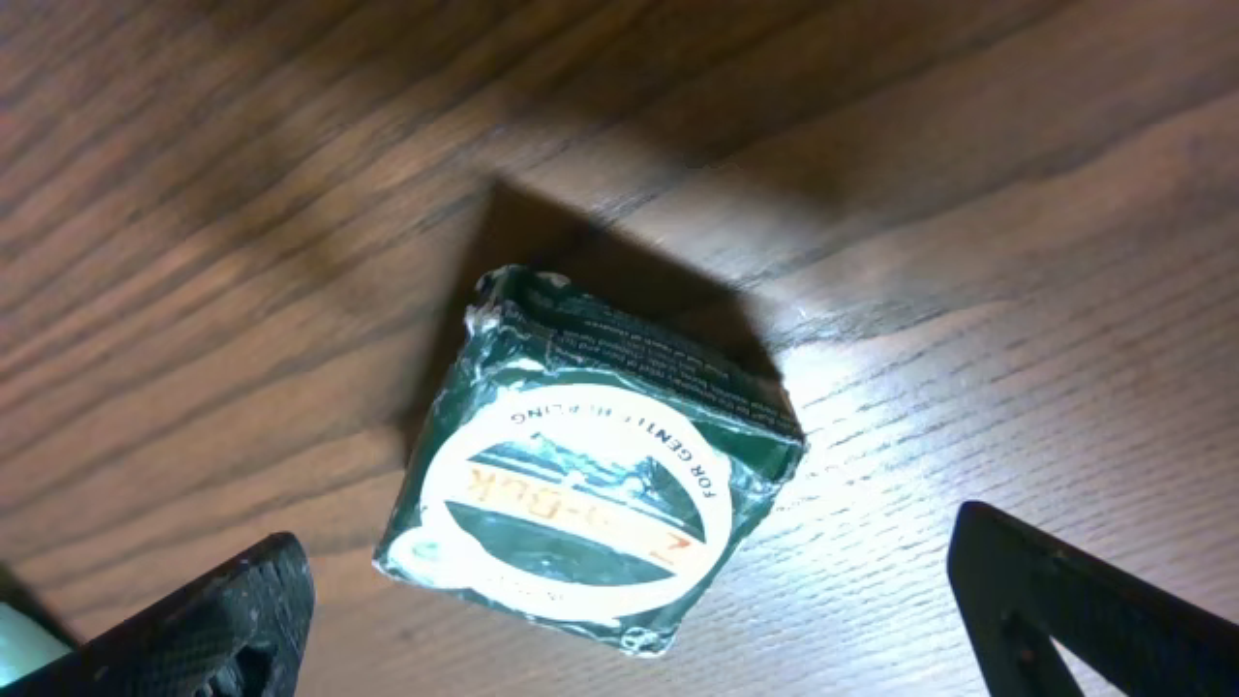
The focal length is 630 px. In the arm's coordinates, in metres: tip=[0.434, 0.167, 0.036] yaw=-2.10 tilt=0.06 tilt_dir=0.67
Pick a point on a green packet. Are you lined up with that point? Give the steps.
Green packet: pixel (608, 452)
Where the gripper would land: (619, 506)
Error right in the image ≈ -0.002 m
Error up in the image ≈ 0.011 m
Image right, in the arm's axes = (cos(yaw), sin(yaw)) = (cos(-2.10), sin(-2.10)) = (-0.505, -0.863)
Image up, in the arm's axes = (-sin(yaw), cos(yaw)) = (0.863, -0.505)
Move = error right · image right + error up · image up = -0.002 · (-0.505, -0.863) + 0.011 · (0.863, -0.505) = (0.011, -0.004) m
New position = tip + move = (0.434, 0.167) + (0.011, -0.004) = (0.445, 0.163) m
Length of the move = √(0.011² + (-0.004)²) = 0.012 m
Lined up (within 0.02 m)? 0.012 < 0.02, so yes
